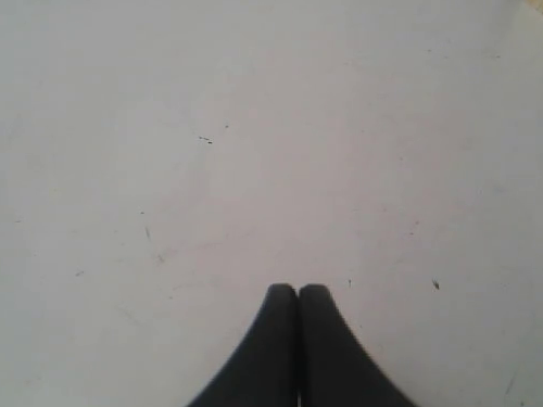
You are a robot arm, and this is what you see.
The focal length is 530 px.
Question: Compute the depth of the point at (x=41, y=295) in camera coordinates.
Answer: About 10.3 inches

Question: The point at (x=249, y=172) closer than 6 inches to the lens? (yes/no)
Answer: No

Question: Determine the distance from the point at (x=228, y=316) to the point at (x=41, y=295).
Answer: About 3.5 inches

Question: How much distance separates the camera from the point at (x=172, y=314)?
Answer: About 10.1 inches

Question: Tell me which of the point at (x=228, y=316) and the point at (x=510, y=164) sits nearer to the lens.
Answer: The point at (x=228, y=316)

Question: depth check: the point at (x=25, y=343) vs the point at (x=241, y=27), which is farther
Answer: The point at (x=241, y=27)

